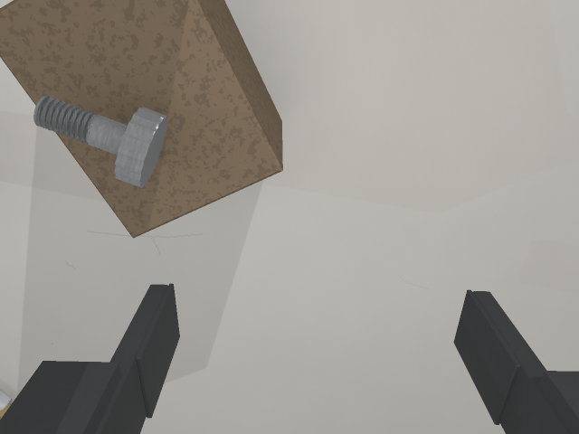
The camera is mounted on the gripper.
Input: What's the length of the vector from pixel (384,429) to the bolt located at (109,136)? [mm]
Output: Best guess: 248mm.
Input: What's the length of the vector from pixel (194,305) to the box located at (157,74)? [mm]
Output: Best guess: 140mm.
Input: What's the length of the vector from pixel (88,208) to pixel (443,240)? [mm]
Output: Best guess: 170mm.
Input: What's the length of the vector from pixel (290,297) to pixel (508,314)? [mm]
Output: Best guess: 119mm.
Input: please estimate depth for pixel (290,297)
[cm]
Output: Its depth is about 21.5cm.
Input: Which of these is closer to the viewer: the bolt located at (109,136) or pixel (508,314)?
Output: The bolt located at (109,136), I think.
